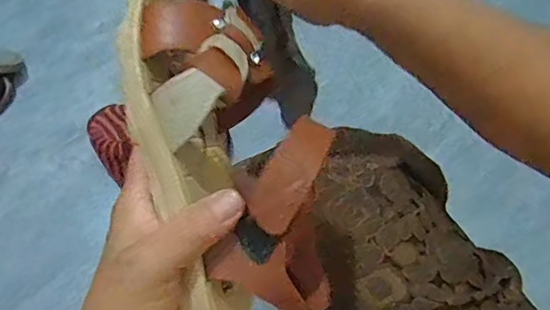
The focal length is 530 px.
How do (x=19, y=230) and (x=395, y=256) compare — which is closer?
(x=395, y=256)

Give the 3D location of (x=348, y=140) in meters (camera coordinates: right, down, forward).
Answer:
(0.055, -0.011, 0.406)

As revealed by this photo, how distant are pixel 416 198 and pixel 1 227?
2.115 ft

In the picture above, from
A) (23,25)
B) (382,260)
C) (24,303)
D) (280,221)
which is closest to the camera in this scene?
(280,221)

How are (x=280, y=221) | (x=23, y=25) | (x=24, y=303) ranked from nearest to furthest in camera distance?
(x=280, y=221)
(x=24, y=303)
(x=23, y=25)

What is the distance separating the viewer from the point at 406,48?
0.324 m

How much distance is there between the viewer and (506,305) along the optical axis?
1.351 ft

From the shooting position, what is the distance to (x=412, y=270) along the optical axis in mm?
385

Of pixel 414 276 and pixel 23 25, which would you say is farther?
pixel 23 25

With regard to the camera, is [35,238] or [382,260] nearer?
[382,260]

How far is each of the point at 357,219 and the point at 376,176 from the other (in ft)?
0.108

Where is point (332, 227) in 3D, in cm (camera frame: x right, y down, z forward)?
(4.0, 5.2, 38.5)

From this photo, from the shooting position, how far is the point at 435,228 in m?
0.404

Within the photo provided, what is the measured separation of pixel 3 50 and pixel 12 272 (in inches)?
15.06

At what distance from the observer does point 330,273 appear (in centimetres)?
39.3

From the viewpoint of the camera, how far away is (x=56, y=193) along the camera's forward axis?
80.6 centimetres

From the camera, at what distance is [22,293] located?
74.8 cm

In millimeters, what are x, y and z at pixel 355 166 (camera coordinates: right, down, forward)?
(57, 8, 385)

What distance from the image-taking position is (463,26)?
0.302 meters

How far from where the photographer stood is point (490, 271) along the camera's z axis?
0.417m

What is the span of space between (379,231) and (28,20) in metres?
0.792

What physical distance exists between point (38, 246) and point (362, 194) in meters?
0.584

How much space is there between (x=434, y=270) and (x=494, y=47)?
0.166 meters
